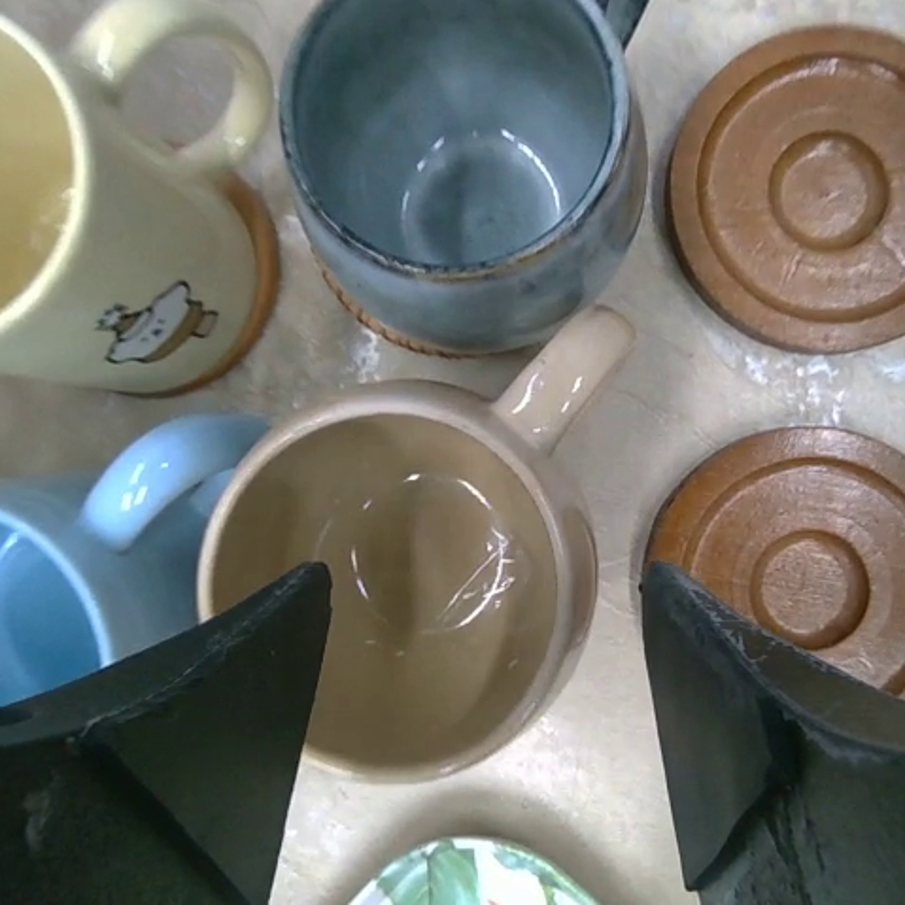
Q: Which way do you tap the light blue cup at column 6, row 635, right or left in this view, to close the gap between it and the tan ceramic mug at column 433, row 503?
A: right
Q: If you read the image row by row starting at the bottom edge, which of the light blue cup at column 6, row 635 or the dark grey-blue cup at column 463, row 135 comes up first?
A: the light blue cup
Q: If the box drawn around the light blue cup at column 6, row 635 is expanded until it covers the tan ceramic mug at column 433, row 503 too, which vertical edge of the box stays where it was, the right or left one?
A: left
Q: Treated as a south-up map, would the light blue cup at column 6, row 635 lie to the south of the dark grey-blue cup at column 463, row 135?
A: no
